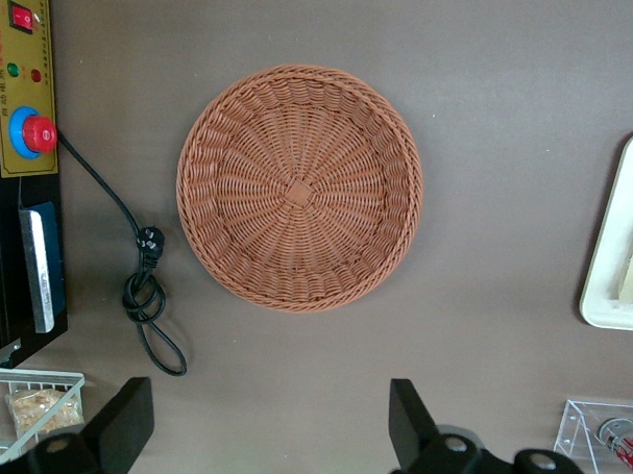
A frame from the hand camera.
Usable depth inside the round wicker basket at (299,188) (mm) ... 45 millimeters
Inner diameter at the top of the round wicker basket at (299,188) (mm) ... 268 millimeters
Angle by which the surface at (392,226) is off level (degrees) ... 61°
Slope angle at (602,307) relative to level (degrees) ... 3°
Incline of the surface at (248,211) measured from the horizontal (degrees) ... 1°
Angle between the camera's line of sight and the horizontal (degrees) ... 77°
